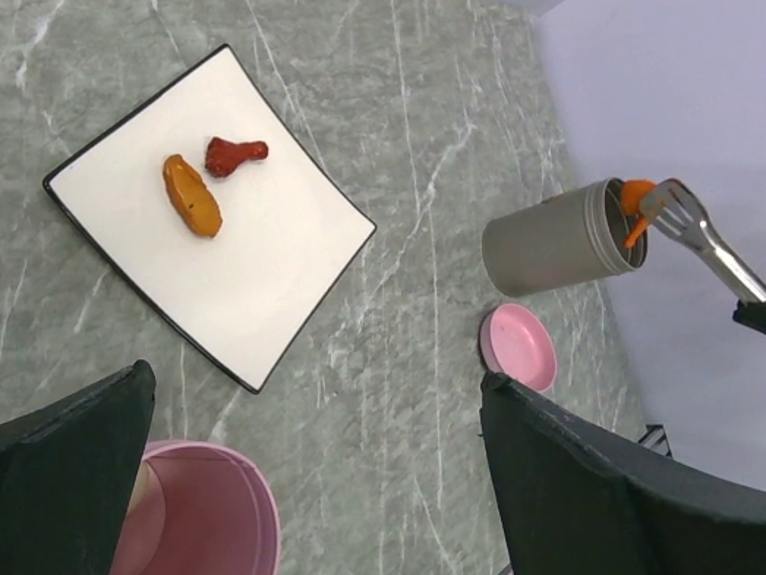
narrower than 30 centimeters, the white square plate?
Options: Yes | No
Yes
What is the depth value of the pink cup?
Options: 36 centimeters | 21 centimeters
36 centimeters
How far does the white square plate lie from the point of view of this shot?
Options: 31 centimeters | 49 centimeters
49 centimeters
